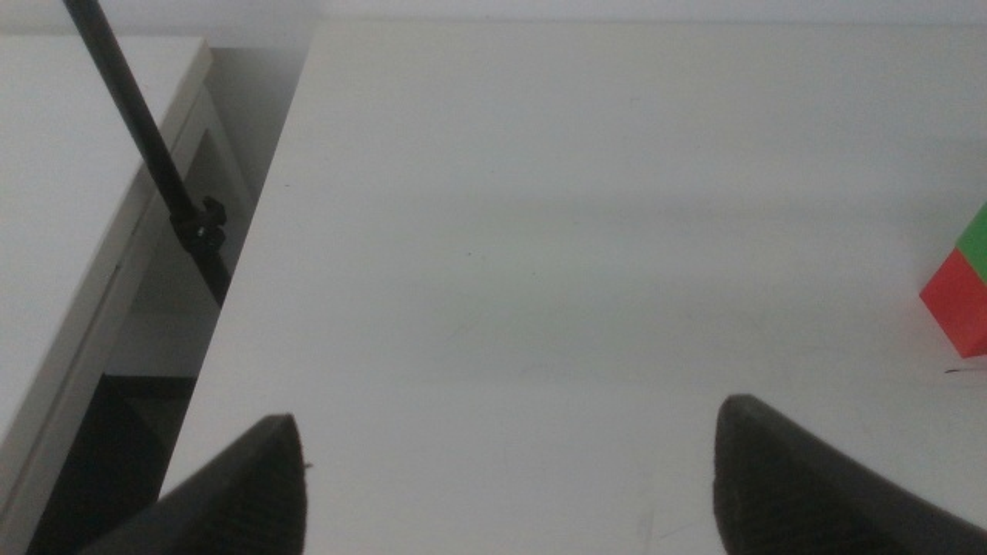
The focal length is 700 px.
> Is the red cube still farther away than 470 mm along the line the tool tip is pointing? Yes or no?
No
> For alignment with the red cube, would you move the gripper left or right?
Right
